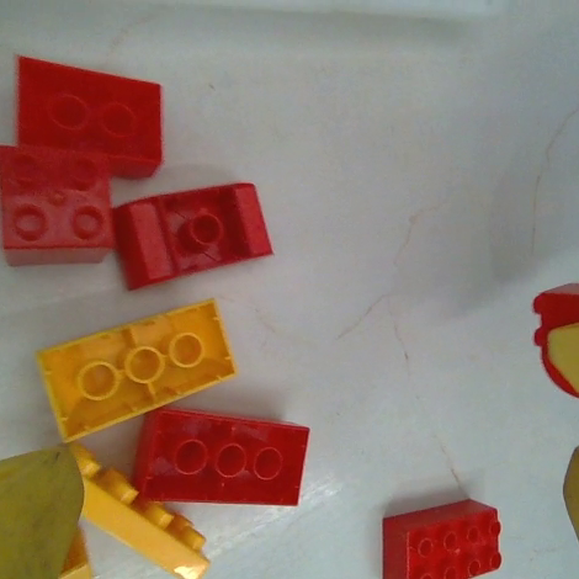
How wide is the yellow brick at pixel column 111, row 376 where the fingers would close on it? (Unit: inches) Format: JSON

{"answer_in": 1.2}

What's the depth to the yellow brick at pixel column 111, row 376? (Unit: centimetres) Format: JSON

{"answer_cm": 16.8}

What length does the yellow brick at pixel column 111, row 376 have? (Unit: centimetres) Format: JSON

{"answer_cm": 6.2}

